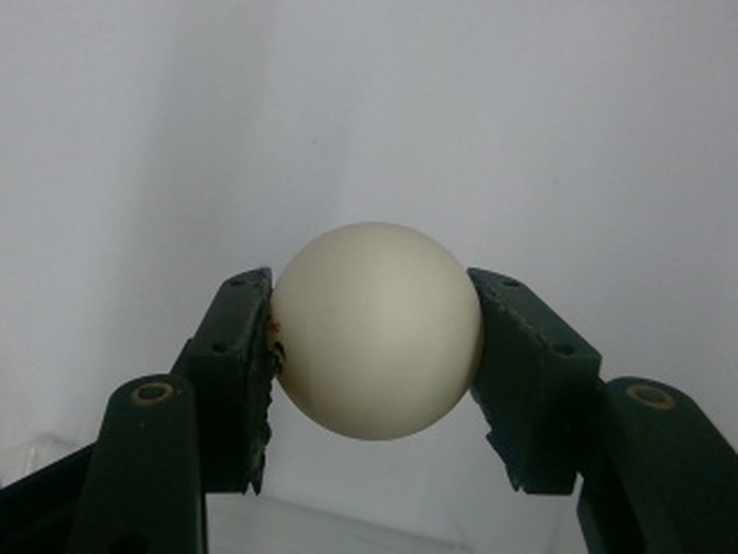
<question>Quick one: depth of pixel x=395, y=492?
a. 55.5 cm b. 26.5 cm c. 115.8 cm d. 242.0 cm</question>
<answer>b</answer>
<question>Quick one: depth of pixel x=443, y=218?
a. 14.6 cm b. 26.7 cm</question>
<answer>b</answer>
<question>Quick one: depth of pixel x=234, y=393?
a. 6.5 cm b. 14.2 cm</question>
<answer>a</answer>
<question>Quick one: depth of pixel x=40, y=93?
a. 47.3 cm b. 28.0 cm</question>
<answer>b</answer>
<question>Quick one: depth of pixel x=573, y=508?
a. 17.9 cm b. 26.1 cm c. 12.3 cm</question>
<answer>b</answer>
